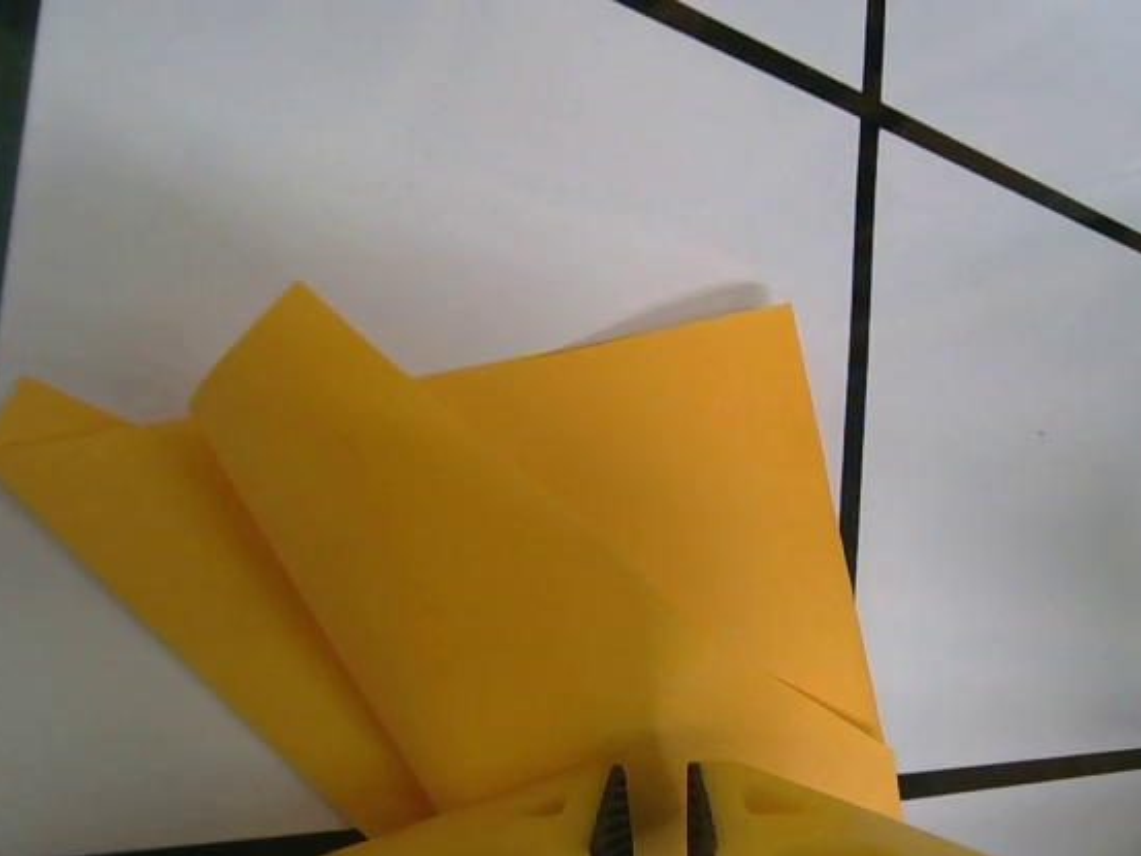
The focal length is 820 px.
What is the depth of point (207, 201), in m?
0.075
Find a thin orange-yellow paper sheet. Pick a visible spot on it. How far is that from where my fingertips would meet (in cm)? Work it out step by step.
Where the fingertips would meet: at (654, 796), depth ~ 9.4 cm
Thin orange-yellow paper sheet: at (473, 582), depth ~ 8.7 cm
Ahead = object depth - fingertip depth = 8.7 - 9.4 = -0.7 cm
Right of the fingertips ~ -1.9 cm
Down from the fingertips ~ -2.5 cm
Distance = sqrt(ahead**2 + right**2 + down**2) = sqrt((-0.7)**2 + (-1.9)**2 + (-2.5)**2) = 3.2 cm
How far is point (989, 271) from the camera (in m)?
0.134
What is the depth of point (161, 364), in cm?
7.3
